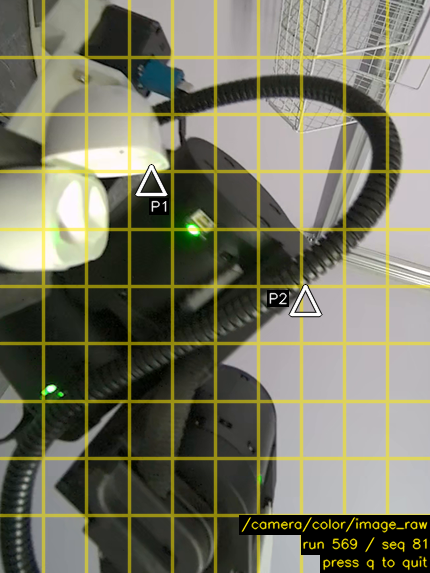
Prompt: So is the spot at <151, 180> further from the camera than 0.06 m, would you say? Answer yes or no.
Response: Yes.

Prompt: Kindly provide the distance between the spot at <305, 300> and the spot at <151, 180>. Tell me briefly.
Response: Estimated: 0.800 m.

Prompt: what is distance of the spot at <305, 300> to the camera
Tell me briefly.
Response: Roughly 0.920 m from the viewpoint.

